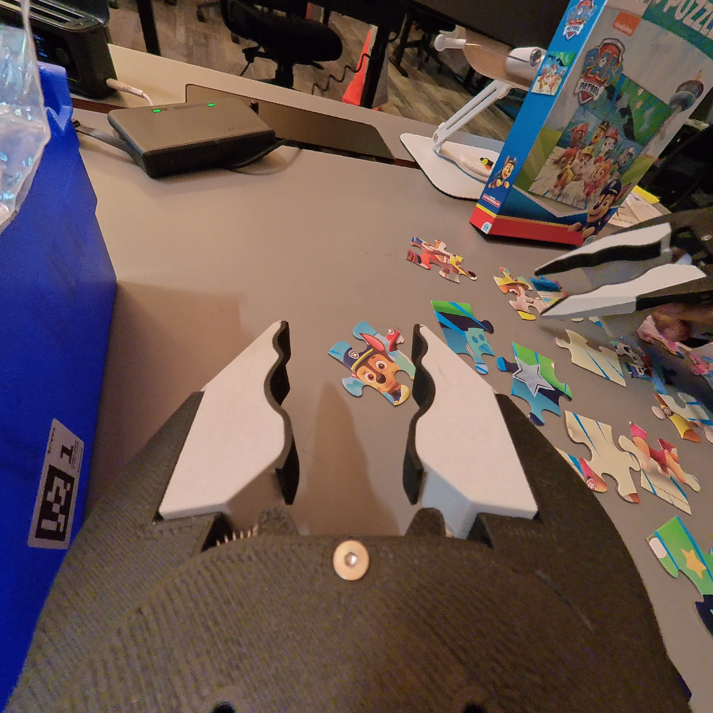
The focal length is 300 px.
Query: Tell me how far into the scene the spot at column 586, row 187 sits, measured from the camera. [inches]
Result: Maybe 13.4 inches.
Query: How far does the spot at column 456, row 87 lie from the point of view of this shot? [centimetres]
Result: It's about 372.9 centimetres away.
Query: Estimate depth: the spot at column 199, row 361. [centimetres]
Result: Depth: 17.7 centimetres.
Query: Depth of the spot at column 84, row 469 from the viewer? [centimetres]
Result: I'd say 12.8 centimetres.
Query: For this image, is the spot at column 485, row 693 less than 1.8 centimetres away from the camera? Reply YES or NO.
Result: NO
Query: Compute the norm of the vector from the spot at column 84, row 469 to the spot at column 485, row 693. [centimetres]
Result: I get 16.0 centimetres.
